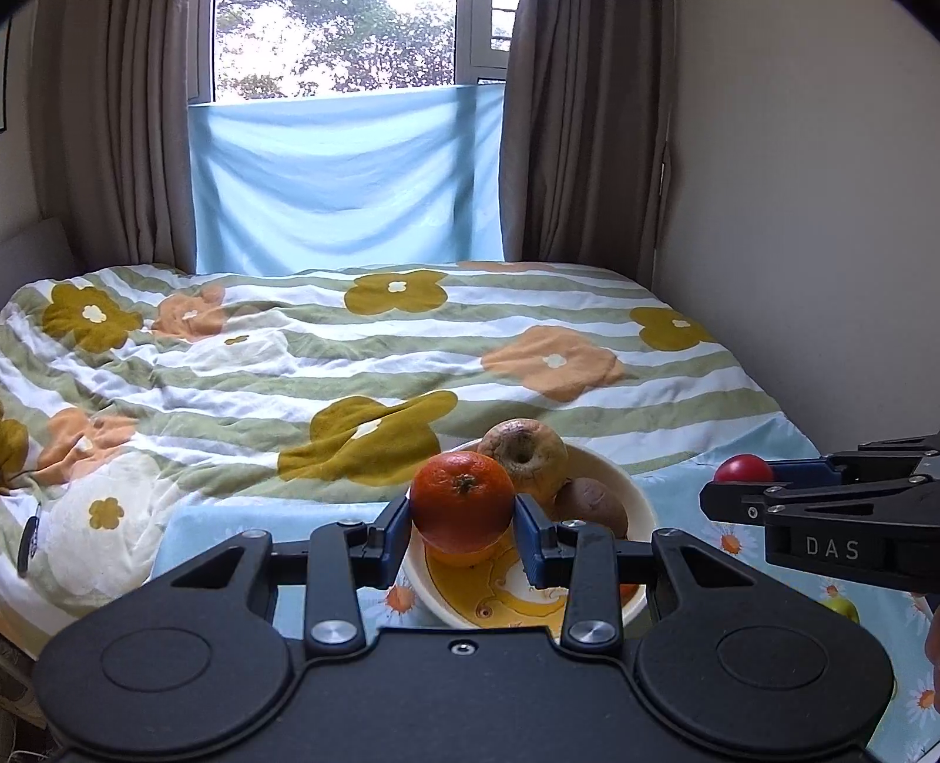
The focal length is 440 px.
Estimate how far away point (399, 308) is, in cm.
102.0
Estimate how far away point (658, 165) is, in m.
1.171
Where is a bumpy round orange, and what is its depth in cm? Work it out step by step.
Location: (460, 502)
Opposite edges: (419, 471), (501, 536)
Apparent size = √((501 − 419)² + (536 − 471)²) = 105 px
True size ≈ 3.5 cm
Depth = focal length × true size / apparent size = 440 × 3.5 / 105 = 14.7 cm
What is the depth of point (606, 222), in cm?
136.2
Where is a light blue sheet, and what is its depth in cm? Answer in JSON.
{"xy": [346, 182], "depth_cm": 131.1}
